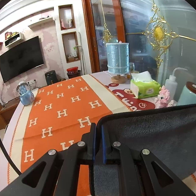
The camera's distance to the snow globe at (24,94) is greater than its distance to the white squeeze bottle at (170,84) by 138 mm.
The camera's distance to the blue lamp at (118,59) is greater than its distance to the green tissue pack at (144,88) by 94 mm.
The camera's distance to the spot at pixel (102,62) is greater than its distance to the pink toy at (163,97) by 1045 mm.
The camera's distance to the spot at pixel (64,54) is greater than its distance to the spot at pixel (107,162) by 1558 mm.
